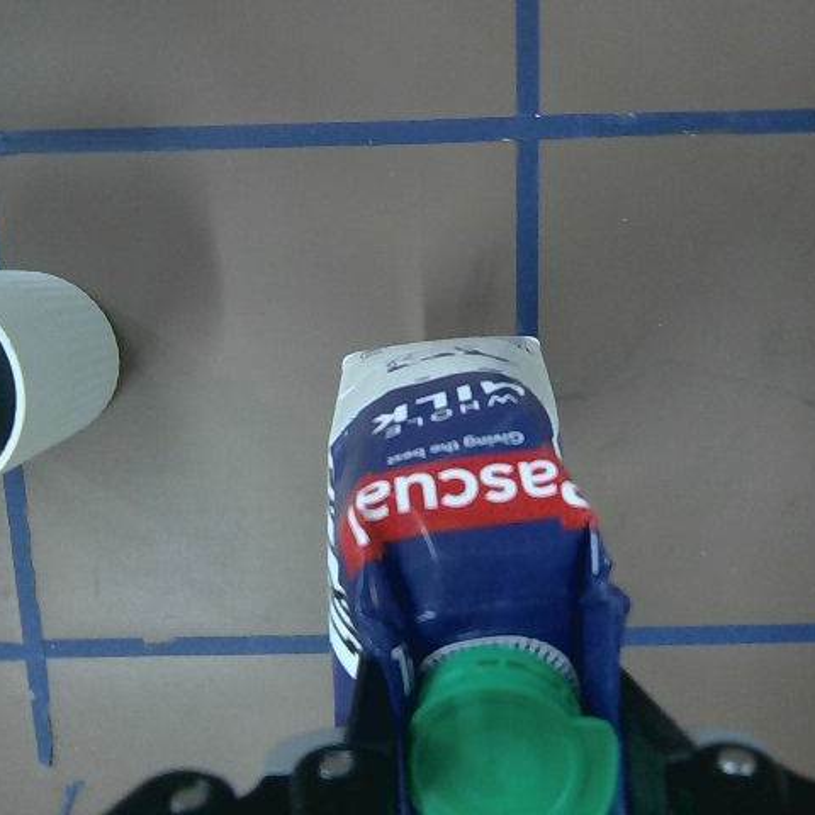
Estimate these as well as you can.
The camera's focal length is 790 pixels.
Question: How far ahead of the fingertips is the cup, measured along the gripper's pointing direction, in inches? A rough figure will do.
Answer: Looks like 5 in.

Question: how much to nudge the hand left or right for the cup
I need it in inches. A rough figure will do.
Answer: It's 6 in left.

